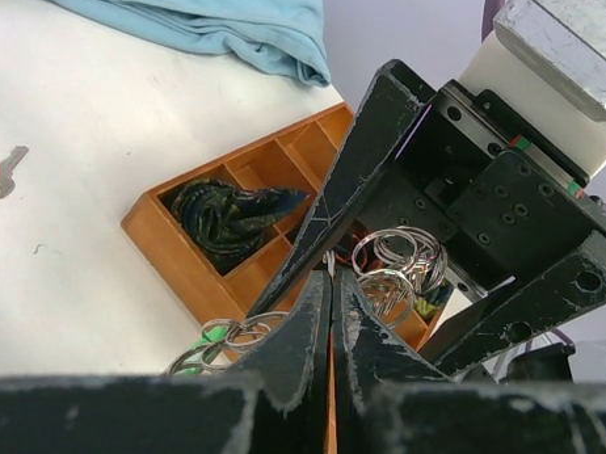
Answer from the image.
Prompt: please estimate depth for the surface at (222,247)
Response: 397 mm

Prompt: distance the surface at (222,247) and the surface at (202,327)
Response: 70 mm

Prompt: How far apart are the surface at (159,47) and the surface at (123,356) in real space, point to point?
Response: 345 mm

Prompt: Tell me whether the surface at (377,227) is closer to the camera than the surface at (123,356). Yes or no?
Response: yes

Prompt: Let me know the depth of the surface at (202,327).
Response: 416 mm

